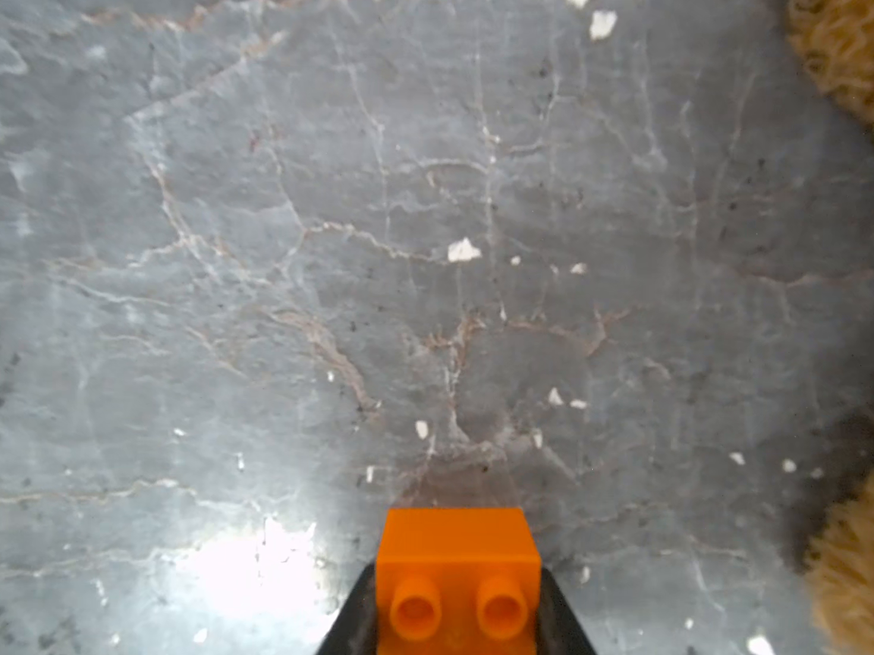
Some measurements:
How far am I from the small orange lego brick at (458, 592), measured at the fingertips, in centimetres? 2
